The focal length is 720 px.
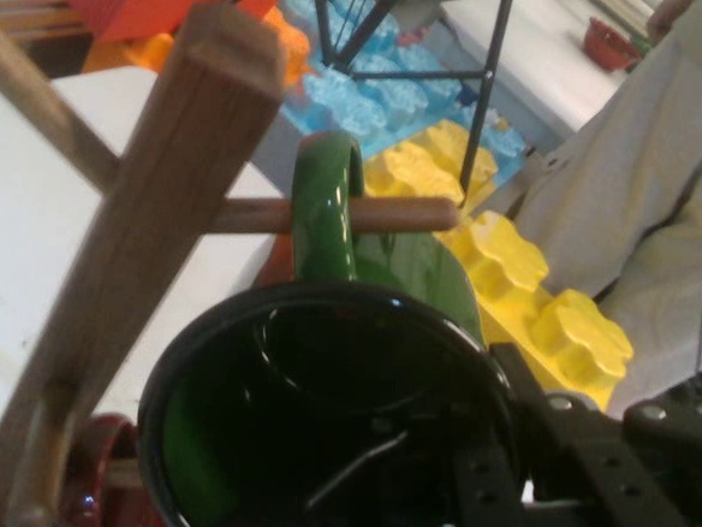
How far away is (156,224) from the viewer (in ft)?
0.553

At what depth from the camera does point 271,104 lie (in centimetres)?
14.8

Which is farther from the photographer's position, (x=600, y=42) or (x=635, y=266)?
(x=600, y=42)

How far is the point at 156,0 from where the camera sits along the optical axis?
76.3cm

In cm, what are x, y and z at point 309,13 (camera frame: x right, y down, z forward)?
(-6.0, -36.1, 105.7)

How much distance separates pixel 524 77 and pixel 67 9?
2.642ft

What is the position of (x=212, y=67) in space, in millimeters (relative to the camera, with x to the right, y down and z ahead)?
(-27, -38, 142)

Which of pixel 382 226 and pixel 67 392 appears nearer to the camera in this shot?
pixel 382 226

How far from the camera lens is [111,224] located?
0.171 meters

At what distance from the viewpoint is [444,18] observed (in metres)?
1.335

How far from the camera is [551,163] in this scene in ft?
3.519

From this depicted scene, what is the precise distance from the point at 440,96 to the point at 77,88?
2.305ft

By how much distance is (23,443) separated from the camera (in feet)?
0.742

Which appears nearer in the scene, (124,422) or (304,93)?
(124,422)

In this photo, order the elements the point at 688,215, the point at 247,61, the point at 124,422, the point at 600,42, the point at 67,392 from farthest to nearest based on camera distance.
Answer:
the point at 600,42, the point at 688,215, the point at 124,422, the point at 67,392, the point at 247,61

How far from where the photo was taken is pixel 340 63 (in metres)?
1.003

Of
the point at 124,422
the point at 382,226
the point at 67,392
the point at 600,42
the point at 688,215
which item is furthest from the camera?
the point at 600,42

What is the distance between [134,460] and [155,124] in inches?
5.73

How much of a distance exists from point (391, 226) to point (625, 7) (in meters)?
2.136

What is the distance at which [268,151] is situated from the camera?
3.122 ft

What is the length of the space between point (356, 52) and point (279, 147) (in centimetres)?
18.2

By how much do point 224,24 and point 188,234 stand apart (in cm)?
4.9

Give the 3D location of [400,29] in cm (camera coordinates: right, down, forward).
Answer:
(10.3, -48.5, 151.3)
